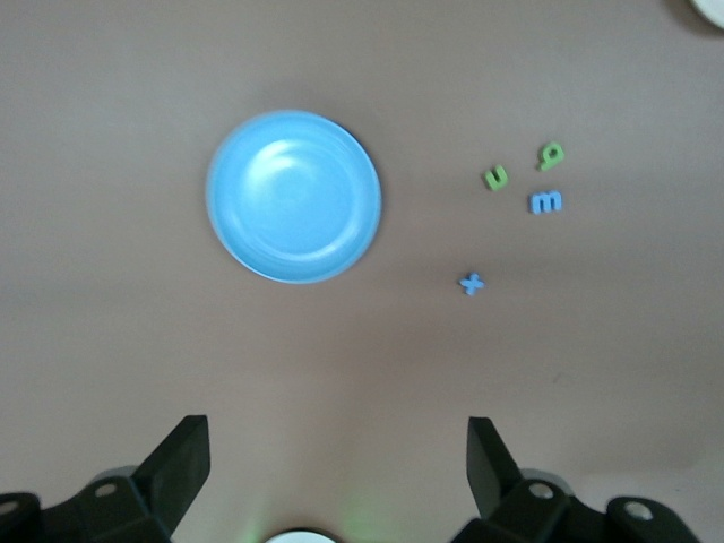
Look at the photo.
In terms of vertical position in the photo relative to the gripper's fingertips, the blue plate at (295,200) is further up.
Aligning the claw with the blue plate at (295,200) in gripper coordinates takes 7.5cm to the left and 12.1cm up.
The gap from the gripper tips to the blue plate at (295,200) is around 40.6cm.
